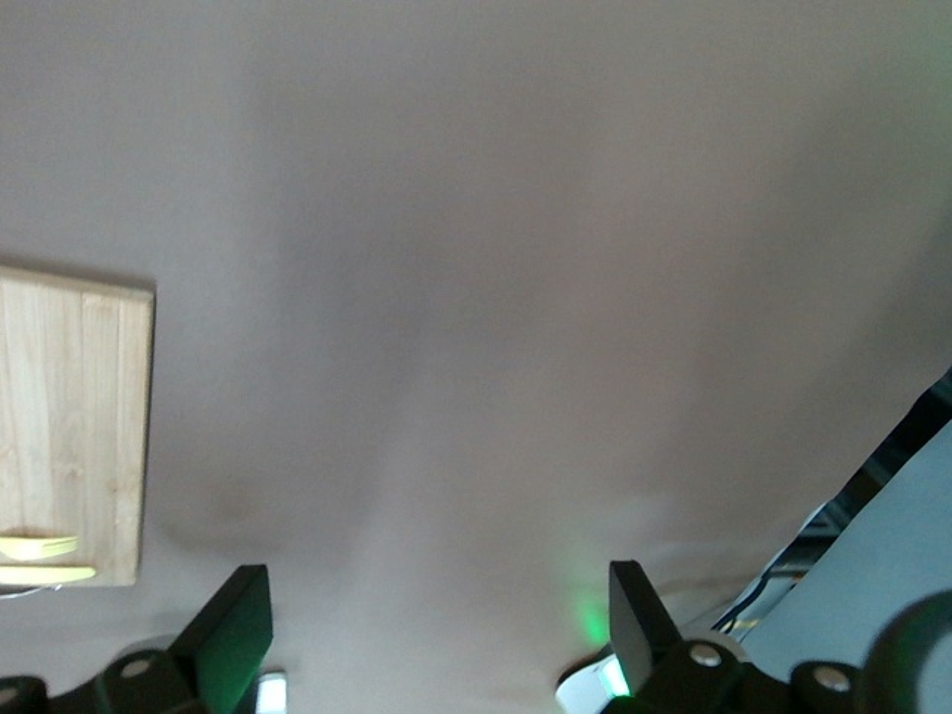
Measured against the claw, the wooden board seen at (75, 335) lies left.
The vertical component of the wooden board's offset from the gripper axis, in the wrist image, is 4.9cm up.
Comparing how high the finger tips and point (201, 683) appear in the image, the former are higher.
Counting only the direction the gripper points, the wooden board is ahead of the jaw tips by 24.2cm.
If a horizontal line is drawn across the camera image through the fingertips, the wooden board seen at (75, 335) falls above it.
